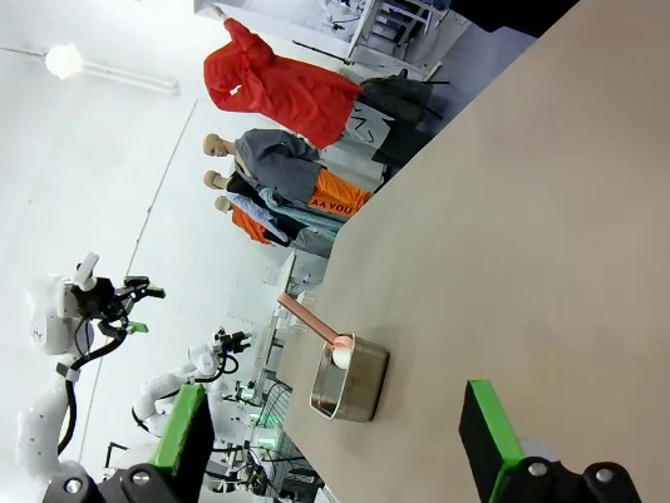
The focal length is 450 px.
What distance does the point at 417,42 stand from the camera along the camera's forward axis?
4.033 meters

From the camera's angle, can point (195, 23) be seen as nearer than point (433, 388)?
No

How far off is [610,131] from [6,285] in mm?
4110

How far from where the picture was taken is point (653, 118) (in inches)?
10.26

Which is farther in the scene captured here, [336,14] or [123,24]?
[336,14]

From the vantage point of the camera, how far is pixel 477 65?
265.3 cm

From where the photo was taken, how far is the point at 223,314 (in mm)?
3820

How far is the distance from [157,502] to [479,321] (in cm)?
38.2

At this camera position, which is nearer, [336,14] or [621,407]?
[621,407]

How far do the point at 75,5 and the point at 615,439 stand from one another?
13.207 ft

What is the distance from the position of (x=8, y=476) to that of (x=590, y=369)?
14.411ft

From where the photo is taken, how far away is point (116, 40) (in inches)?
127.38

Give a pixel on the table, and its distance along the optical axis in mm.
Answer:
(545, 215), 370 mm

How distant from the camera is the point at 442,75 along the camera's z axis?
3.296 meters

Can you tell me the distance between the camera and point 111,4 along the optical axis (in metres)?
2.838

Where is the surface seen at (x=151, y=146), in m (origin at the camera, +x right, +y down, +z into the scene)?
(-1.626, -0.943, 3.742)

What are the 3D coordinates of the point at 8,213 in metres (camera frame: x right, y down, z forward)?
(-2.802, -0.356, 3.187)

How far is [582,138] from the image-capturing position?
1.124 feet
